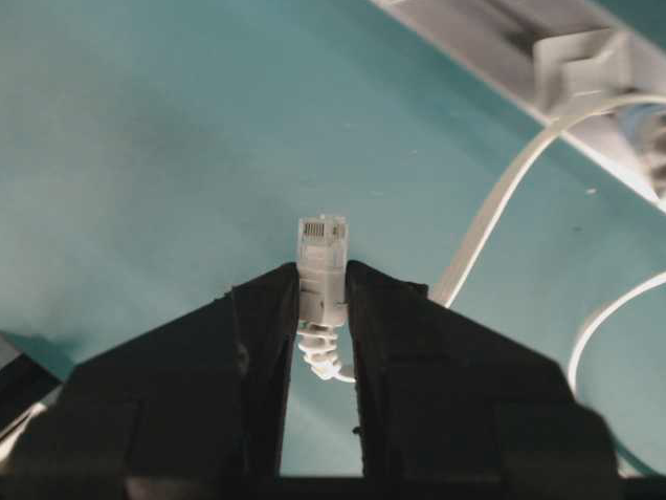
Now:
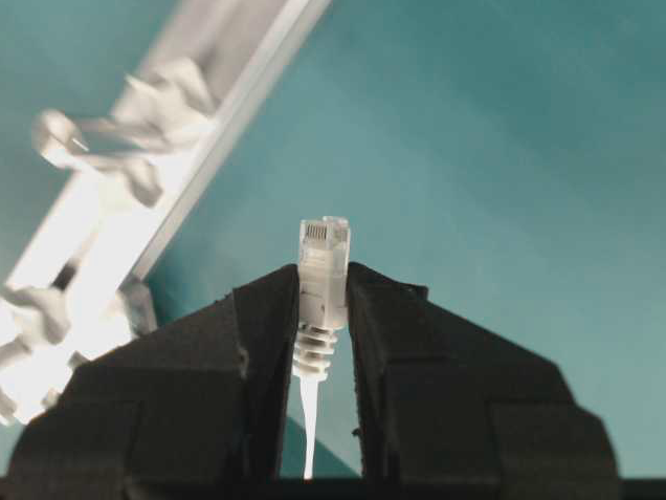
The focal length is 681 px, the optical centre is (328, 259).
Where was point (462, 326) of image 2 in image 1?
on the gripper
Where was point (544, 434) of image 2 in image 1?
on the gripper
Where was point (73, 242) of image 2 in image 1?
out of view
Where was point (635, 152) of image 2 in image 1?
out of view
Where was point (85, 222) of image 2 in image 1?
out of view
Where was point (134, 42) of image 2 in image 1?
out of view
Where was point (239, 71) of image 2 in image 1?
out of view
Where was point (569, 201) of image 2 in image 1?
out of view
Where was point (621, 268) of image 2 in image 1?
out of view
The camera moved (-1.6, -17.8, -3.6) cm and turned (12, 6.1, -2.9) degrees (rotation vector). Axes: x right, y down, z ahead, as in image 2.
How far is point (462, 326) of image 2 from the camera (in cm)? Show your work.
Match in image 1: it moves with the camera, so can't triangulate
Estimated depth ≈ 10.1 cm
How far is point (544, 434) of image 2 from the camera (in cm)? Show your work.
Match in image 1: it moves with the camera, so can't triangulate
Estimated depth ≈ 7.3 cm
